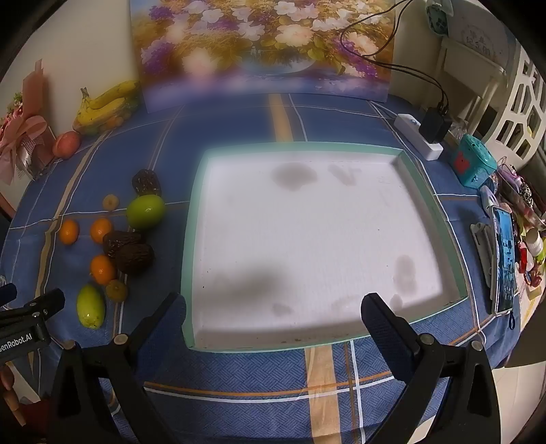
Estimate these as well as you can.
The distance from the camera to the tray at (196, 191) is 22.1 cm.
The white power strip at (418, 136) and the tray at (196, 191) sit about 40.3 cm from each other.
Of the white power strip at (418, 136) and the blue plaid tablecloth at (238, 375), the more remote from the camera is the white power strip.
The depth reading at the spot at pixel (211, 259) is 20.9 cm.
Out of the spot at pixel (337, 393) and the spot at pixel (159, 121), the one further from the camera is the spot at pixel (159, 121).
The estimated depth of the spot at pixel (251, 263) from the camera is 20.7 cm.
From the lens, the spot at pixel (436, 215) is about 21.0 cm away.
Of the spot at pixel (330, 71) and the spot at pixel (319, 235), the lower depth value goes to the spot at pixel (319, 235).
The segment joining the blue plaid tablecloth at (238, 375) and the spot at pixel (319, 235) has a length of 16.3 cm.
